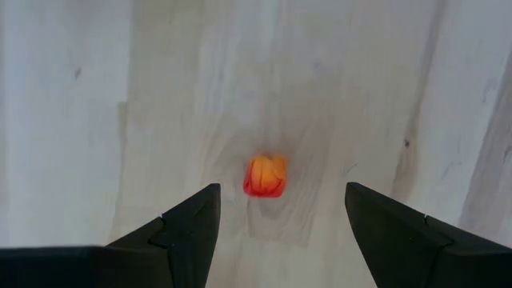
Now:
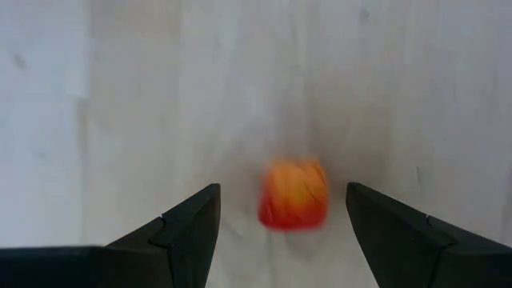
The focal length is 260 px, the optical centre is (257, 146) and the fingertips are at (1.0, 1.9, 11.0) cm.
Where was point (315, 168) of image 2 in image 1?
[281, 161]
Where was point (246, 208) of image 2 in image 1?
[234, 182]
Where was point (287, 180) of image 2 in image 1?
[262, 166]
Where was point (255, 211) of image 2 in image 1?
[240, 184]
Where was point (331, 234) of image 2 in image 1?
[288, 201]
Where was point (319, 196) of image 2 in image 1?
[281, 178]
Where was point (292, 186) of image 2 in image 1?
[265, 170]
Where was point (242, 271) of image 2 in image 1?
[230, 222]
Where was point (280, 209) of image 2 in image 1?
[256, 184]
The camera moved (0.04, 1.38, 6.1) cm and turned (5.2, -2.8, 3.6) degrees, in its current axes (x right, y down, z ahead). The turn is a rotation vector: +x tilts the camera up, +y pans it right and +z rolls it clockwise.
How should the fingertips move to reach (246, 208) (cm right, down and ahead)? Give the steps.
Match in image 1: (234, 182)
Lens distortion: small
Corrected for the turn = (234, 182) rotated by (-5.2, 2.8, -3.6) degrees = (250, 207)
Parallax in x = 250 − 246 = 4 px, too small to triangulate
Estimated depth ≈ 11.9 cm
Right of the camera = (x − centre x) × depth / focal length = (246 − 257) × 11.9 / 260 = -0.5 cm
Down from the camera = (y − centre y) × depth / focal length = (208 − 146) × 11.9 / 260 = 2.8 cm
From the fingertips = (right, down, depth) − fingertips = (-0.5, 2.8, 11.9) − (1.0, 1.9, 11.0) = (-1.5, 0.9, 0.9) cm
Would closing now pinch that exact spot? maybe
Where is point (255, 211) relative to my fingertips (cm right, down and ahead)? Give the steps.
Match in image 1: (240, 184)
Lens distortion: small
Corrected for the turn = (240, 184) rotated by (-5.2, 2.8, -3.6) degrees = (256, 209)
Parallax in y = 209 − 211 = -2 px, too small to triangulate
Estimated depth ≈ 11.8 cm
Right of the camera = (x − centre x) × depth / focal length = (255 − 257) × 11.8 / 260 = -0.1 cm
Down from the camera = (y − centre y) × depth / focal length = (211 − 146) × 11.8 / 260 = 3.0 cm
From the fingertips = (right, down, depth) − fingertips = (-0.1, 3.0, 11.8) − (1.0, 1.9, 11.0) = (-1.1, 1.1, 0.8) cm
Would closing now pinch that exact spot? maybe
